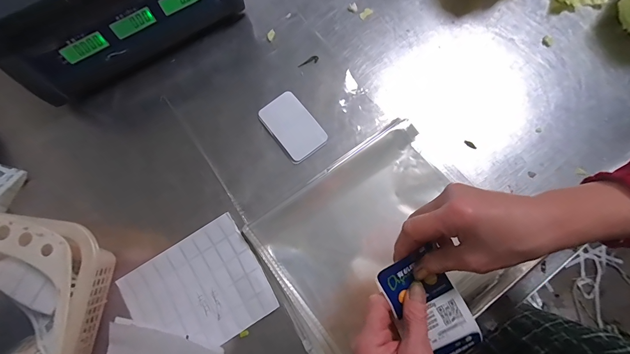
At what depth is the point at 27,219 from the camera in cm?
33.5

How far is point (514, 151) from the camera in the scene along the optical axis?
0.430 m

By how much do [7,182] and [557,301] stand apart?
1.452 metres

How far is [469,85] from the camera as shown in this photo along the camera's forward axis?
1.538 ft

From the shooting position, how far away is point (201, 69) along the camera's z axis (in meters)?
0.484

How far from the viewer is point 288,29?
0.489 meters

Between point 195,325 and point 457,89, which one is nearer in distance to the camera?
point 195,325

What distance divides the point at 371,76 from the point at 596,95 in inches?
12.67

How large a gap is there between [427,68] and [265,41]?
25.2 centimetres

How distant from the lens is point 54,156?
0.453m

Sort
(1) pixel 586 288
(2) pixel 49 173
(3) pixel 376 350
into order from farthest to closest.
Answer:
1. (1) pixel 586 288
2. (2) pixel 49 173
3. (3) pixel 376 350

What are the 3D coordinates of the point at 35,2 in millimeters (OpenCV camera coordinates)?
(-321, -201, 357)

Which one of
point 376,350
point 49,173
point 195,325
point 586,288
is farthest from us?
point 586,288

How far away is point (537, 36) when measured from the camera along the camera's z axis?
0.477 metres

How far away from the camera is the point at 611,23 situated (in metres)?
0.473

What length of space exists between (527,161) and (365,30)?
0.303 meters

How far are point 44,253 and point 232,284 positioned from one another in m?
0.200

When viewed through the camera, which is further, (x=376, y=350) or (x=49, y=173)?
(x=49, y=173)

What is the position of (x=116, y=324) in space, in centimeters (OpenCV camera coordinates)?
(-23.1, 17.1, 36.2)

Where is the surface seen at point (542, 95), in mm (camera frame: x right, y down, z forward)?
(329, -117, 449)

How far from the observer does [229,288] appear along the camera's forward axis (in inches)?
15.67

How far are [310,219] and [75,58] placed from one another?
382 millimetres

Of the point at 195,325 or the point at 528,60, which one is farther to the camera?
the point at 528,60
